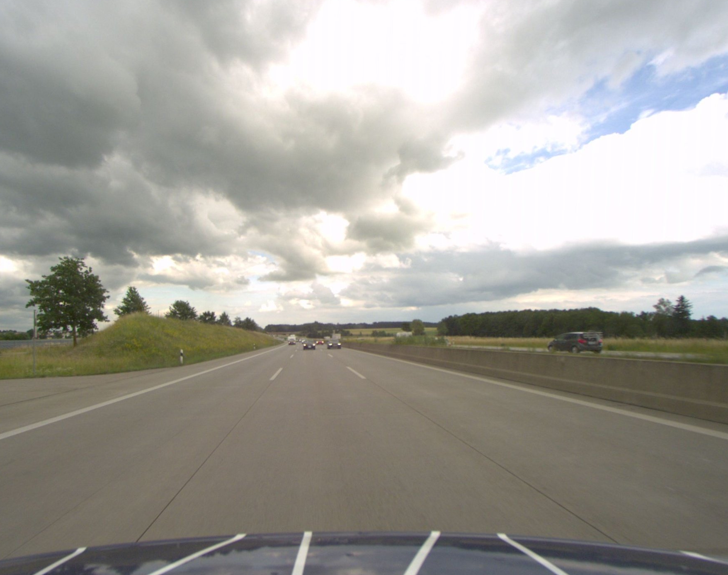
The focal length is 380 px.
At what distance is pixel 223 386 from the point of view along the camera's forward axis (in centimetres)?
1282

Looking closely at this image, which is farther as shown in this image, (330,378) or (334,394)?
(330,378)

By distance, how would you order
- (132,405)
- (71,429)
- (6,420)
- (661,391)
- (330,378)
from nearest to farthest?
(661,391)
(71,429)
(6,420)
(132,405)
(330,378)

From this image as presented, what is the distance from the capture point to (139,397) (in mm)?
10438

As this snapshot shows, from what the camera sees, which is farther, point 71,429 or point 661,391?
point 71,429

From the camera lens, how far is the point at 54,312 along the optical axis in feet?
108

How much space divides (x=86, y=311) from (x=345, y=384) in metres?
38.1

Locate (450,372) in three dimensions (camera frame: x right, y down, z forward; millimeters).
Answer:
(3549, 3658, 16321)

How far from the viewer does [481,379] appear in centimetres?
1404

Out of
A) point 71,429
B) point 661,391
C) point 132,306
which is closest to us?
point 661,391

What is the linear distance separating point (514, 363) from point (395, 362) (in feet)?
36.4

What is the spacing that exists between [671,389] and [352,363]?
2009cm

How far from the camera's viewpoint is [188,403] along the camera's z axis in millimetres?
9303

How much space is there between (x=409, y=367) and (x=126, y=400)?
1320 centimetres

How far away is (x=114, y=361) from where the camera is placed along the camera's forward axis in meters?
22.4

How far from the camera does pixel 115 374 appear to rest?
17697 mm

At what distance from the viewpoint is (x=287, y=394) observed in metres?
10.6

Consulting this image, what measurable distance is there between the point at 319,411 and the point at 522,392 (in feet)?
19.4

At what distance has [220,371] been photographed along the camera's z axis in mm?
19314

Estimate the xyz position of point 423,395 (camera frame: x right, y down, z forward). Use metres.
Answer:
(1.56, 2.98, 10.41)

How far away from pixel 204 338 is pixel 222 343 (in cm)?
516

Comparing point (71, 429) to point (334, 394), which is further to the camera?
point (334, 394)

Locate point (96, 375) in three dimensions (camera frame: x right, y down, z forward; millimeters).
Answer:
(-13666, 4367, 17068)
